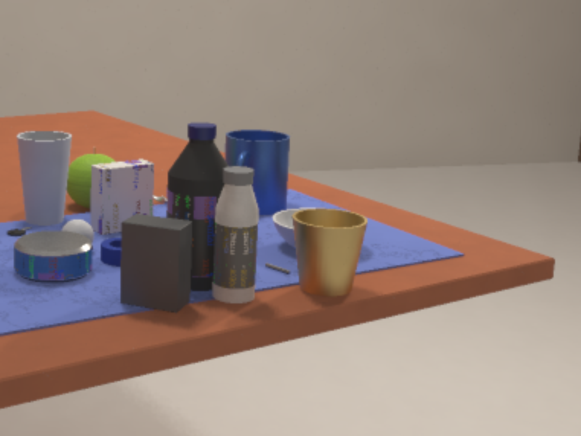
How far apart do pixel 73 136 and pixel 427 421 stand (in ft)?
3.810

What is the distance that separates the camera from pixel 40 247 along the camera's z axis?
1.014m

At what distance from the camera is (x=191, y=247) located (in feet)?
3.190

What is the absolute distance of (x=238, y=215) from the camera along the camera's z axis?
3.182 ft

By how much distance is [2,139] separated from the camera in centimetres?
174.6

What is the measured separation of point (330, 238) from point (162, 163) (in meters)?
0.668

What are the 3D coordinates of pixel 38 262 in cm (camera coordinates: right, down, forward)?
(-26.2, 4.8, 100.4)

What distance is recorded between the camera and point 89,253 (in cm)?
103.5

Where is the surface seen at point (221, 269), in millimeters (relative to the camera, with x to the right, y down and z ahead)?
(-69, 51, 988)

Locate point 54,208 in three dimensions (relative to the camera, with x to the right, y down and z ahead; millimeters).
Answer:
(-297, -11, 1215)

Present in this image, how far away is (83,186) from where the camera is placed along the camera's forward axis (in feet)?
4.203

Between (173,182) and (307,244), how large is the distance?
15.2 centimetres

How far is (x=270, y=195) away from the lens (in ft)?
4.344

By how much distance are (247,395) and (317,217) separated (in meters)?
1.504

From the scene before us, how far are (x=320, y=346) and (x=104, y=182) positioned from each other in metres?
1.744

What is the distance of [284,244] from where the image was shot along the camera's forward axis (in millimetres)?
1201

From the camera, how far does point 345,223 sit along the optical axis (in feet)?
3.512
